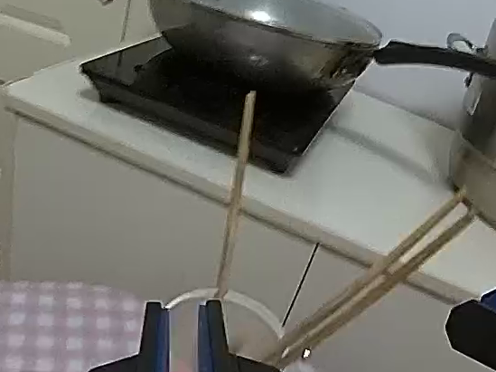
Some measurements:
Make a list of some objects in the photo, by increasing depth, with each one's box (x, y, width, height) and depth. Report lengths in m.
1. black induction cooker: [80, 38, 268, 135]; 0.654 m
2. white cabinet: [2, 118, 314, 201]; 0.656 m

